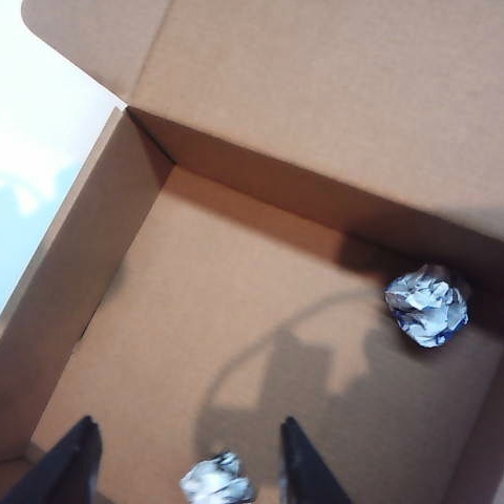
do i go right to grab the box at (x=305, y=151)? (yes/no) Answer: yes
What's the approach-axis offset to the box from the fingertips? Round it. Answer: Close to 13 centimetres.
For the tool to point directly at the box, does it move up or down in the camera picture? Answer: The gripper should go up.
